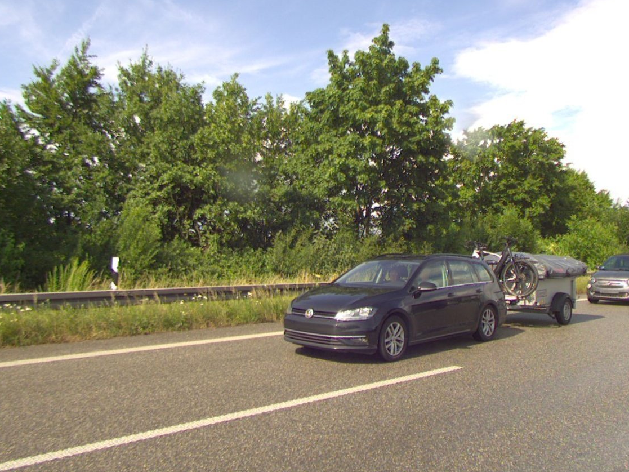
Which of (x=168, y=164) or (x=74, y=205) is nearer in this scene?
(x=168, y=164)

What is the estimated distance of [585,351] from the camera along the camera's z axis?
27.4ft

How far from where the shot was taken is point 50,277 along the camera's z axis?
35.4 feet

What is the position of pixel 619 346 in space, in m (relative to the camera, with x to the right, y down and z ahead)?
(4.71, 1.65, 8.71)

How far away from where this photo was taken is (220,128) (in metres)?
18.3

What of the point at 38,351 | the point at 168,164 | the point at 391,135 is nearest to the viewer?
the point at 38,351

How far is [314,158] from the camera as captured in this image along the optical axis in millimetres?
21910

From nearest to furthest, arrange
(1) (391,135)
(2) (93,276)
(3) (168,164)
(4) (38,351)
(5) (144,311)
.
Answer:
(4) (38,351) < (5) (144,311) < (2) (93,276) < (3) (168,164) < (1) (391,135)

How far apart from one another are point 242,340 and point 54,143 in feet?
51.6

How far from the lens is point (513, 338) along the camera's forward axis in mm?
9496

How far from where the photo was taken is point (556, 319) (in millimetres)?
12519

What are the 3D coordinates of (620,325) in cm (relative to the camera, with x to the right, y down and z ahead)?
(606, 171, 1117)

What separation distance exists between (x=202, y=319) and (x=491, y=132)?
30.0 m

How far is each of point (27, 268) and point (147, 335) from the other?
4.29 metres

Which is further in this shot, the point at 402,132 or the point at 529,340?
the point at 402,132

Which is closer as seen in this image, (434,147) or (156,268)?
(156,268)

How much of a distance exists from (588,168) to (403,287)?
42855mm

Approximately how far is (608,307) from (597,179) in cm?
3429

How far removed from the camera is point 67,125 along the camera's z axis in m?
20.6

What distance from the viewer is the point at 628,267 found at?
55.2ft

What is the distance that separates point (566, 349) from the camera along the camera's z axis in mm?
8446

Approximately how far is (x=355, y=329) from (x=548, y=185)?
31935 mm

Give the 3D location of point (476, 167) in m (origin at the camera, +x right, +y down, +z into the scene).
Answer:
(9.78, -4.00, 34.04)
